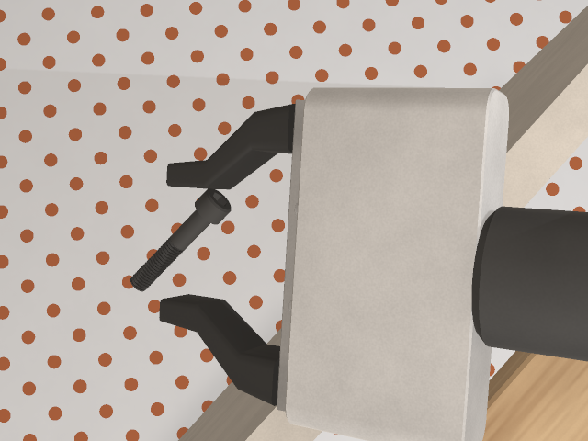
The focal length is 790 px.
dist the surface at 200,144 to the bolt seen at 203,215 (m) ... 0.865
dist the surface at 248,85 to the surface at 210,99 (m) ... 0.059
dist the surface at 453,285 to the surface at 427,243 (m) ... 0.015
